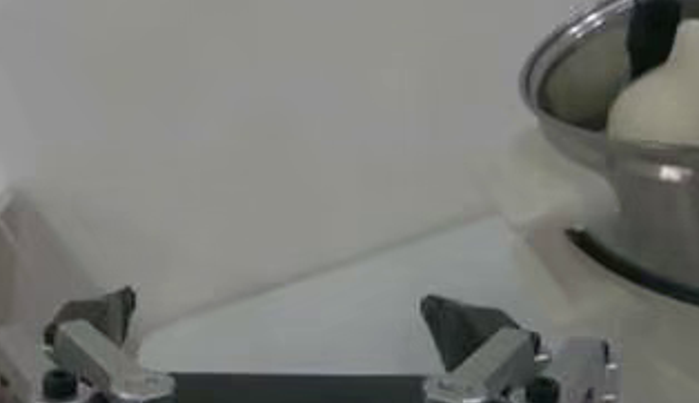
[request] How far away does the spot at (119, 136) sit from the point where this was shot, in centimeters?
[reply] 69.0cm
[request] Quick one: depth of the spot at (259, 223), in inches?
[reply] 28.8in
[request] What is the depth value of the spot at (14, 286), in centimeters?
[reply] 75.0cm
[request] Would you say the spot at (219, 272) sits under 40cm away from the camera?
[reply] no
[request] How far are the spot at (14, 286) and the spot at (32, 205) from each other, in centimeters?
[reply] 9.8cm
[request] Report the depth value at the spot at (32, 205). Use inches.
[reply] 28.1in
